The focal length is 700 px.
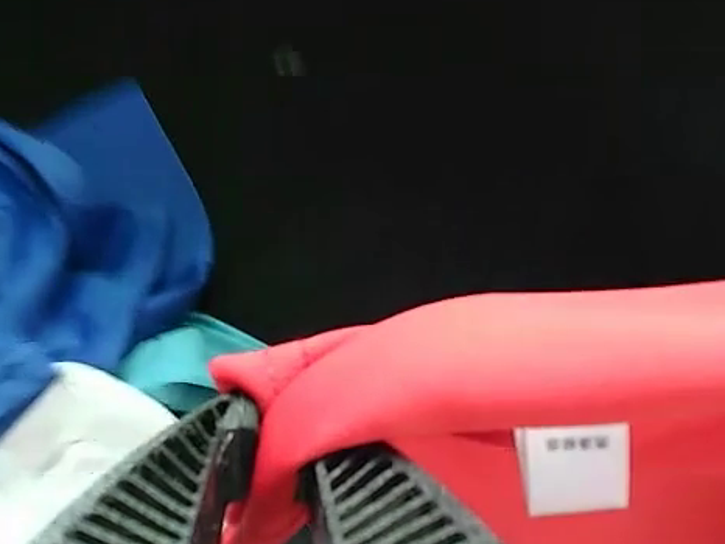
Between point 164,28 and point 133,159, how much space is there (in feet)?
0.249

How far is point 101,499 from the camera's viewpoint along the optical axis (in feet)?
0.307

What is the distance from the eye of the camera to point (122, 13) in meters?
0.401

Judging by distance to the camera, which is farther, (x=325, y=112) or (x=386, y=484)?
(x=325, y=112)

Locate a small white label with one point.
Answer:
(571, 468)

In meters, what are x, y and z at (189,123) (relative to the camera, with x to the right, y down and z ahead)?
(-0.101, -0.086, 0.411)

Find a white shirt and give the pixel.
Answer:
[17, 471]

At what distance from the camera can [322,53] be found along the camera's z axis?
395mm

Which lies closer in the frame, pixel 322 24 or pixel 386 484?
pixel 386 484

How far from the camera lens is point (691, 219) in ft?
1.196

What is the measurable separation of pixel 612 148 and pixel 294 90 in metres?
0.176

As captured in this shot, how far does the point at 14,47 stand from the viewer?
413mm

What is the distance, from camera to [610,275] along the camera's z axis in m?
0.359

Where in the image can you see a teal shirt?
(179, 355)

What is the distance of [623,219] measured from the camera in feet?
1.220

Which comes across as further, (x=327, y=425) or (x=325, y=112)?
(x=325, y=112)

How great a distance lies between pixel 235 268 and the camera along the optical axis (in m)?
0.397

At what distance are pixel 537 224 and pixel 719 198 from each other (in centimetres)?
9.0

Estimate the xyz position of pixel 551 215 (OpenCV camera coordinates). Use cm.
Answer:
(10.0, -3.0, 37.9)
